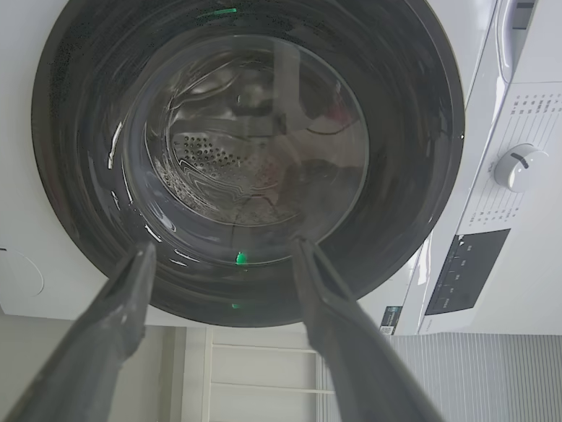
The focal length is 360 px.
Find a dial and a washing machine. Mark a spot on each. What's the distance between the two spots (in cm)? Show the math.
Dial: pixel (519, 168), depth ≈ 41.7 cm
Washing machine: pixel (207, 118), depth ≈ 47.4 cm
Difference across the image ≈ 38.3 cm
Depth difference = 47.4 - 41.7 = 5.7 cm
Total distance = √(difference across the image² + depth difference²) = √(38.3² + 5.7²) = 38.7 cm
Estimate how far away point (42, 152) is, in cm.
42.9
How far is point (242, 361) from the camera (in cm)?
197.7
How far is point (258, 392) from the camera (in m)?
1.86
